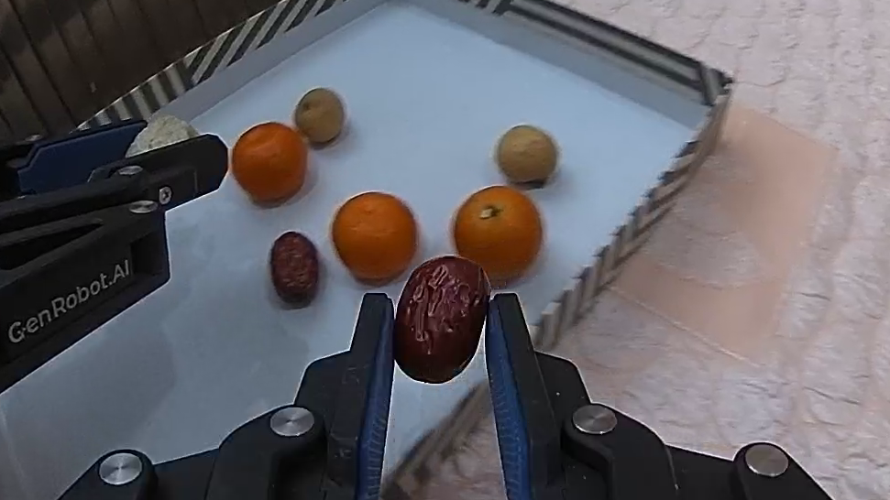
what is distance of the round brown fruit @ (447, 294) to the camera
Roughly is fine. The depth is 11 centimeters.
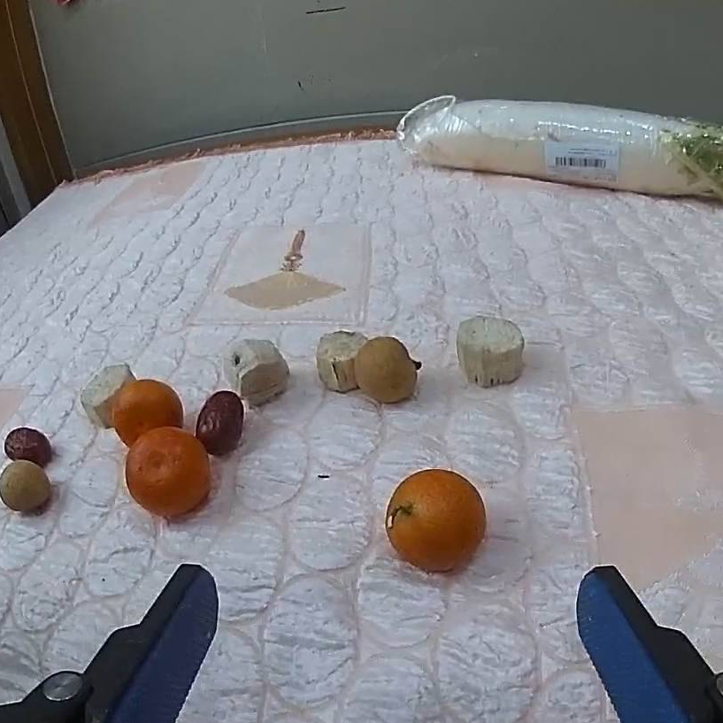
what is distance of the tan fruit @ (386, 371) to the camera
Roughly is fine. The depth is 22 centimeters.
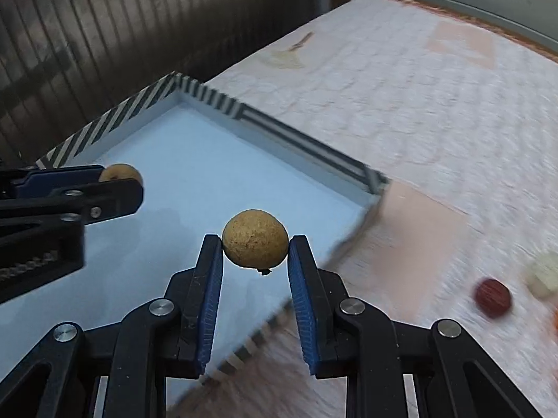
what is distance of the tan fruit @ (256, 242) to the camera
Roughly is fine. The depth is 11 centimeters.
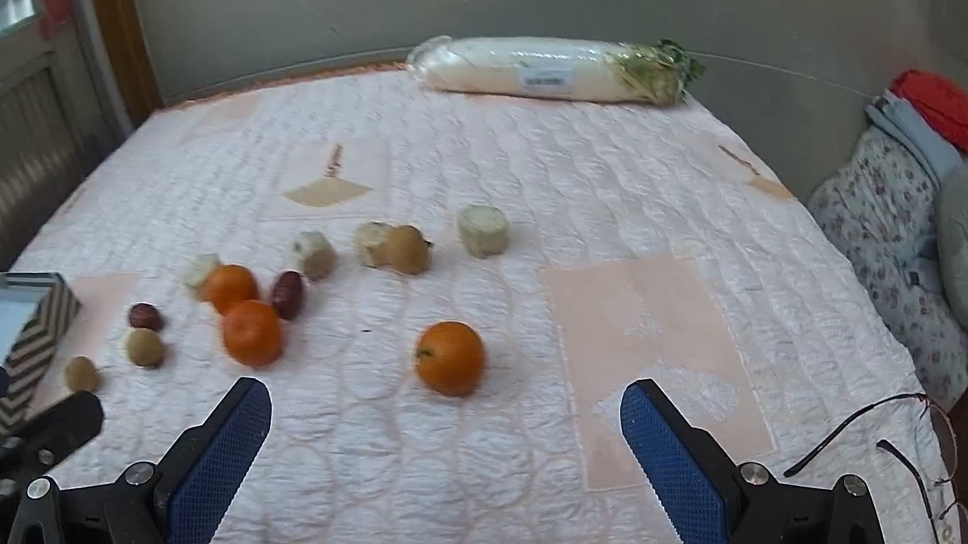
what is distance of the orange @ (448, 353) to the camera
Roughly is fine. The depth is 17 centimeters.
